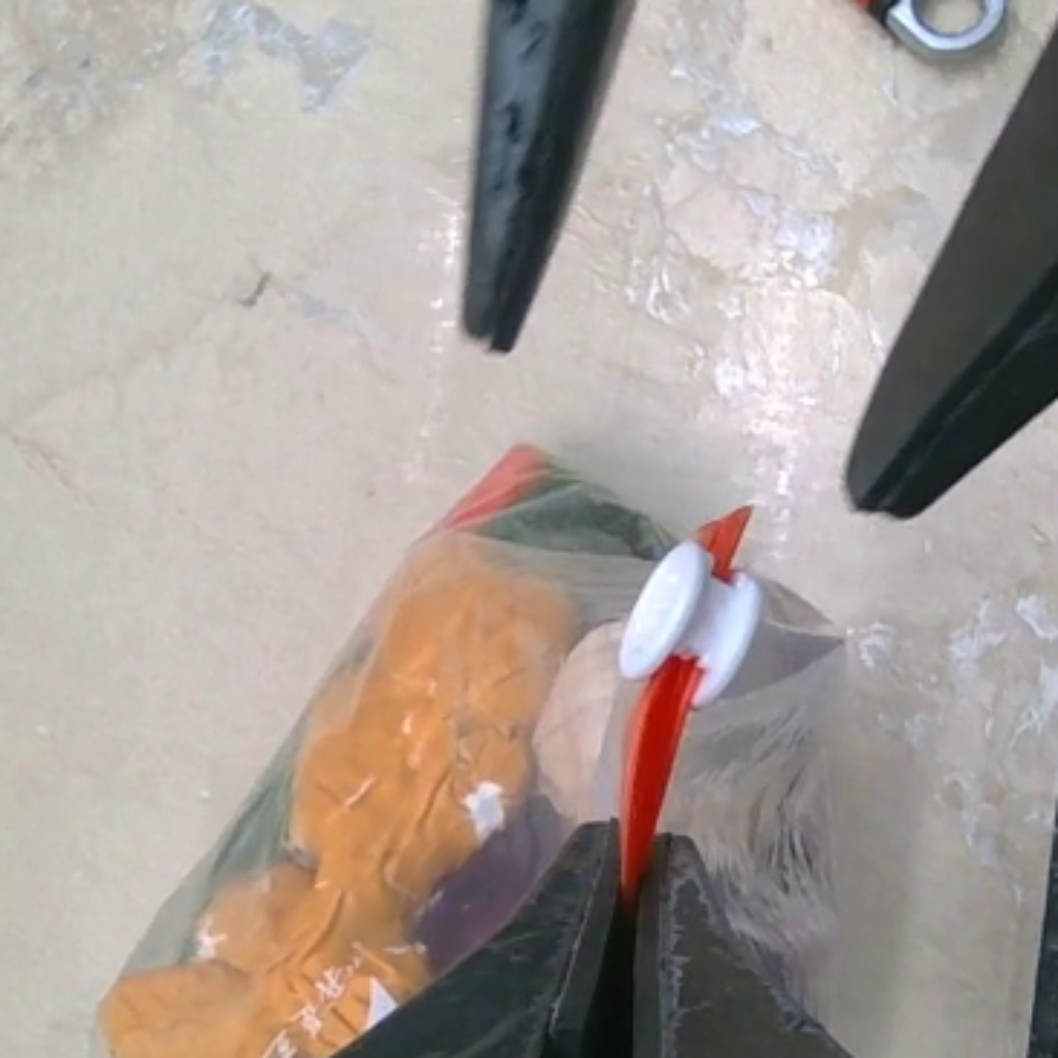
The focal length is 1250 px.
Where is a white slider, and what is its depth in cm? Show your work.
Pixel: (698, 614)
Opposite edges: (637, 599), (746, 653)
Span in pixels = √((746 - 637)² + (653 - 599)²) = 122 px
Actual span ≈ 1.3 cm
Depth = focal length × actual span / span in pixels = 1250 × 1.3 / 122 = 13.3 cm
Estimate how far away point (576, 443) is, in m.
0.36
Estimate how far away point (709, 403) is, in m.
0.36
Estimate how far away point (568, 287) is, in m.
0.37
